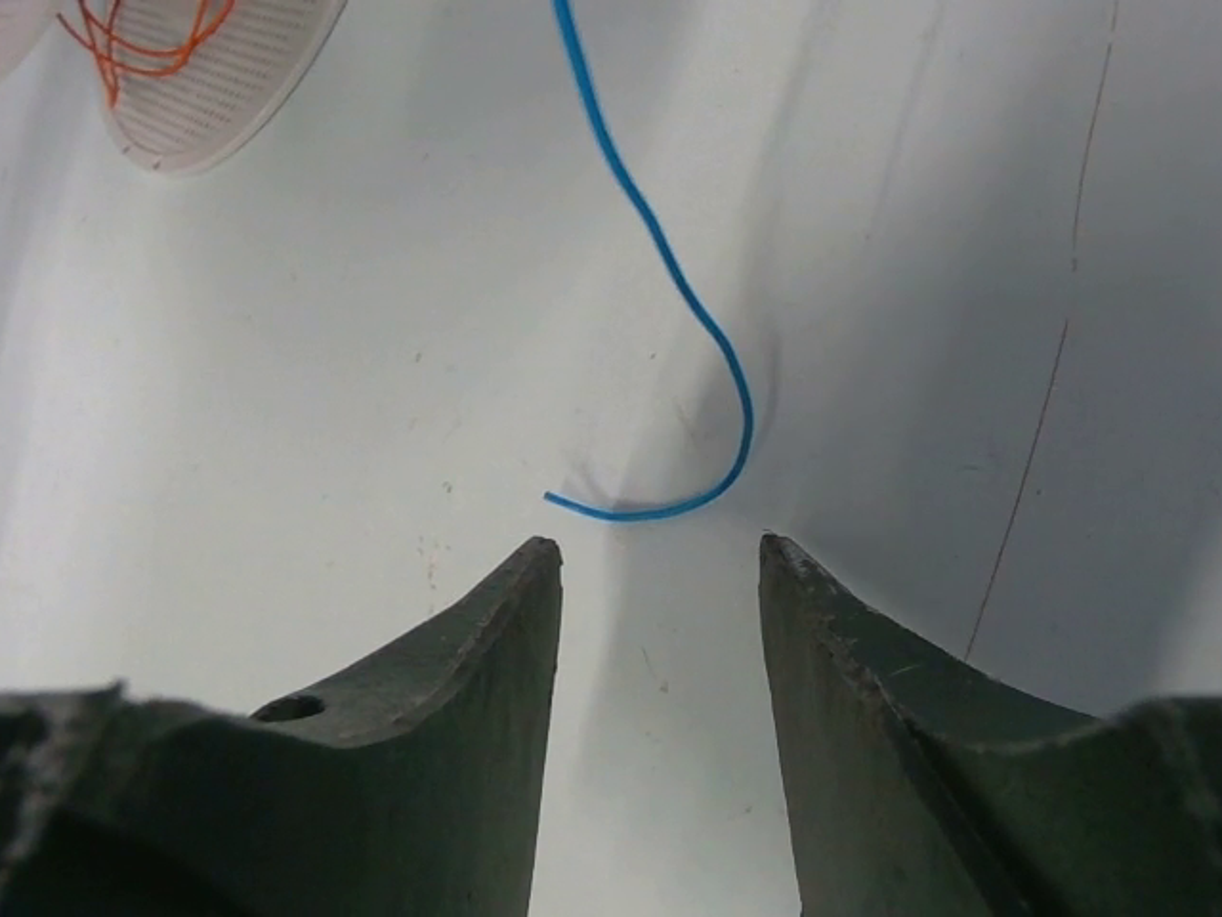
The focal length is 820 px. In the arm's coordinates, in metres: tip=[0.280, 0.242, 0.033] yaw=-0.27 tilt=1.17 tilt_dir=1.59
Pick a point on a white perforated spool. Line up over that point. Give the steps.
White perforated spool: at (186, 115)
Going straight down, the gripper lands at: (714, 562)
Error right in the picture ~ -0.219 m
Error up in the picture ~ 0.175 m
Picture right, in the arm's axes = (cos(yaw), sin(yaw)) = (cos(-0.27), sin(-0.27)) = (0.964, -0.267)
Picture up, in the arm's axes = (-sin(yaw), cos(yaw)) = (0.267, 0.964)
Move = error right * picture right + error up * picture up = -0.219 * (0.964, -0.267) + 0.175 * (0.267, 0.964) = (-0.164, 0.227) m
Goal = tip + move = (0.280, 0.242) + (-0.164, 0.227) = (0.116, 0.469) m
Length of the move = sqrt((-0.164)**2 + 0.227**2) = 0.280 m
Lined up already (within 0.02 m)? 0.280 >= 0.02, so no
